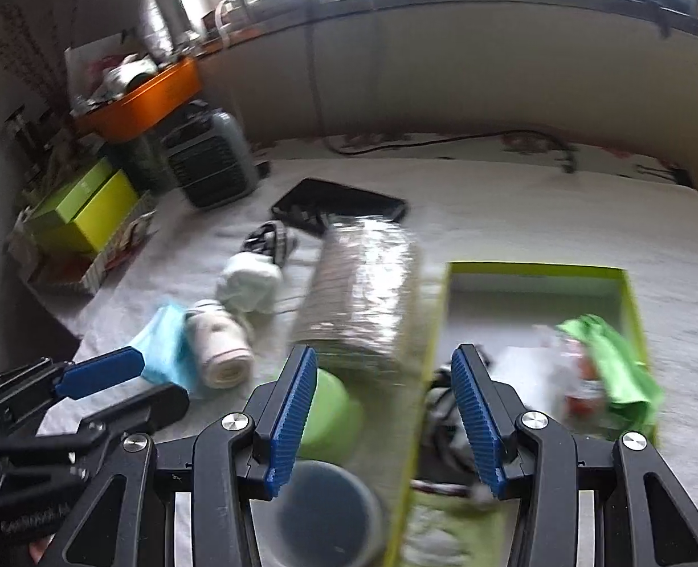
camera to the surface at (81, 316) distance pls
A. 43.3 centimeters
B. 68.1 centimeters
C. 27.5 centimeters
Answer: A
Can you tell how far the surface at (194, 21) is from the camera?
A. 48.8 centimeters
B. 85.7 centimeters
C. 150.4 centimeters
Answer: A
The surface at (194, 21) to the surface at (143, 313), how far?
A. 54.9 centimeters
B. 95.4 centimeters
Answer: A
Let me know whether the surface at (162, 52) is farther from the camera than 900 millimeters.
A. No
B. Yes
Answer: A
